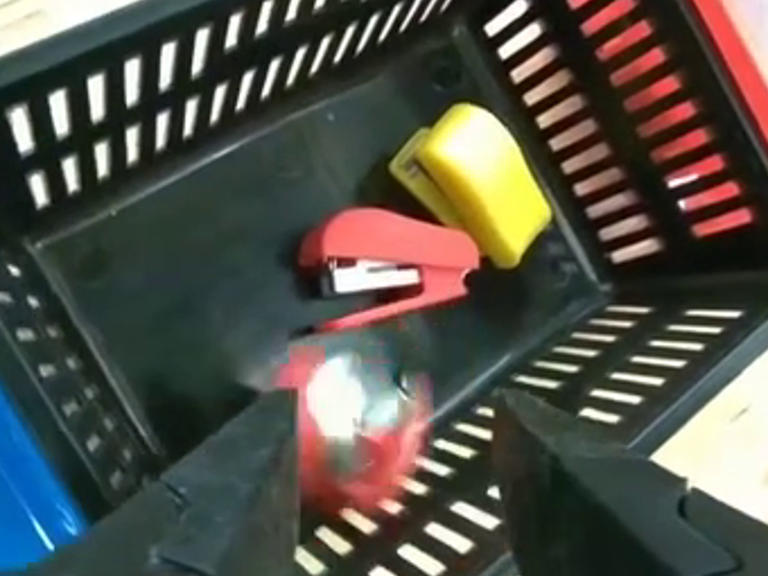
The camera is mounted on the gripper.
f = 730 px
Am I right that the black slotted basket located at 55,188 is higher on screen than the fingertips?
yes

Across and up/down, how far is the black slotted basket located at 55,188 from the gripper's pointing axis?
left: 0.065 meters / up: 0.028 meters

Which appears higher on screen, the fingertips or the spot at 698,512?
the fingertips

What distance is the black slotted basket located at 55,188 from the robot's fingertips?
0.085 meters

